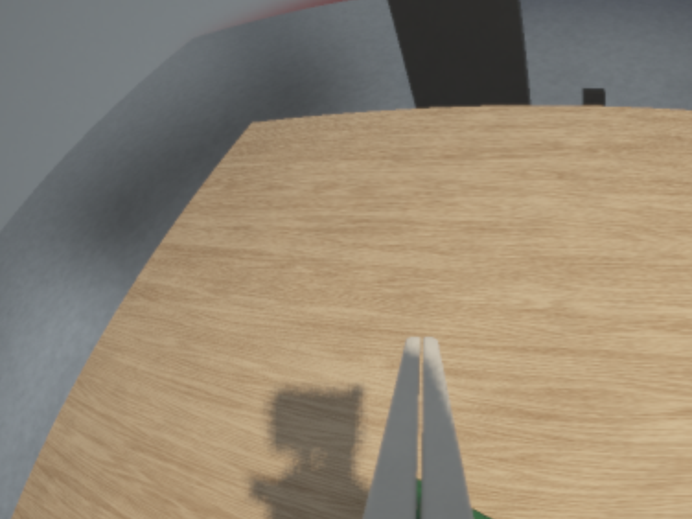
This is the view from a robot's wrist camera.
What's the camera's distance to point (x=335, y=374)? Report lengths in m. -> around 0.450 meters
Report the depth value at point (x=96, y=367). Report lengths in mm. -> around 572 millimeters
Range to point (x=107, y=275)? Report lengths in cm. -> around 240.4 centimeters
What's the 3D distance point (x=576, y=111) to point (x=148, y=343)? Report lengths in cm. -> around 67.7 centimeters
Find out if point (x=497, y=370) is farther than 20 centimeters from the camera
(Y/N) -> Y
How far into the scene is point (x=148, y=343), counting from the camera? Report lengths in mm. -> around 568 millimeters
